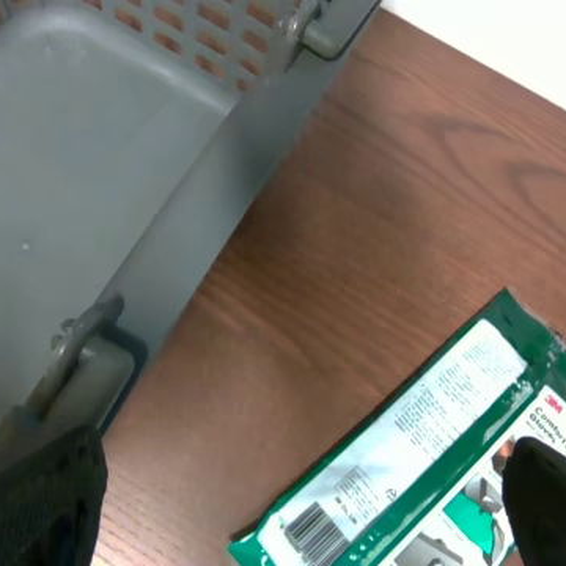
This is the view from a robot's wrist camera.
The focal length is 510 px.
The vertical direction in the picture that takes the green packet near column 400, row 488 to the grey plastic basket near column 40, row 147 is up.
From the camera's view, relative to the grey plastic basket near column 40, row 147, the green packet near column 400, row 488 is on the right.
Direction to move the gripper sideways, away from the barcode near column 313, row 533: left.
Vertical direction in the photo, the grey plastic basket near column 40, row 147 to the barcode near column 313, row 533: down.
